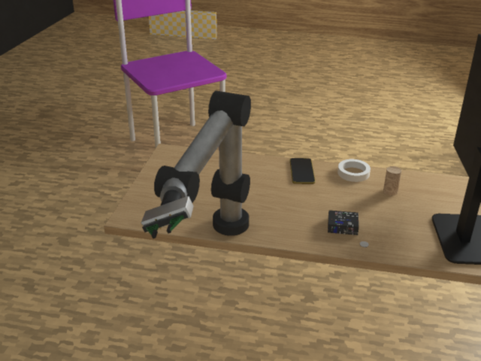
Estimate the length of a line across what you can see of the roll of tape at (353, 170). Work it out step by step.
Real size ≈ 10.3 cm
Edge pixels: (338, 170), (370, 170)
Apparent size = 370 - 338 = 32 px
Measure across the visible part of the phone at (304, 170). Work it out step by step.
Real size ≈ 7.3 cm
Edge pixels: (291, 172), (312, 169)
Apparent size = √((312 - 291)² + (172 - 169)²) = 21 px
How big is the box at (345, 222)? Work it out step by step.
Real size ≈ 8.6 cm
Edge pixels: (327, 221), (358, 223)
Apparent size = √((358 - 327)² + (223 - 221)²) = 31 px
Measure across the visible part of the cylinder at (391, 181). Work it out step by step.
Real size ≈ 9.2 cm
Edge pixels: (389, 195), (394, 166)
Apparent size = √((394 - 389)² + (195 - 166)²) = 29 px
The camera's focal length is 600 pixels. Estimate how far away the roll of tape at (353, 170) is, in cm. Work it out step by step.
Depth = focal length · real size / apparent size = 600 · 10.3 / 32 = 193.1 cm
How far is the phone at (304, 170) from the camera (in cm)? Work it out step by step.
Depth = focal length · real size / apparent size = 600 · 7.3 / 21 = 208.6 cm
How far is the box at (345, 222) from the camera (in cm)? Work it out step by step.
Depth = focal length · real size / apparent size = 600 · 8.6 / 31 = 166.5 cm
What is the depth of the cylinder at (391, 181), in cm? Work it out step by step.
Depth = focal length · real size / apparent size = 600 · 9.2 / 29 = 190.3 cm
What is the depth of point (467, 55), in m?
4.57
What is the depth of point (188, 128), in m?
3.53
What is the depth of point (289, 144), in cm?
336.7
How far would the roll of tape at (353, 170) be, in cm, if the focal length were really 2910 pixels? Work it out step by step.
Depth = focal length · real size / apparent size = 2910 · 10.3 / 32 = 936.7 cm
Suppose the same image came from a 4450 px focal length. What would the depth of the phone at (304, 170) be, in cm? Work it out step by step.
Depth = focal length · real size / apparent size = 4450 · 7.3 / 21 = 1546.9 cm
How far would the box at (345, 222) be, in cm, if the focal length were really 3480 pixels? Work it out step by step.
Depth = focal length · real size / apparent size = 3480 · 8.6 / 31 = 965.4 cm
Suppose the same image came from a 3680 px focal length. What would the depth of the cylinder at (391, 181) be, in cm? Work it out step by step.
Depth = focal length · real size / apparent size = 3680 · 9.2 / 29 = 1167.4 cm
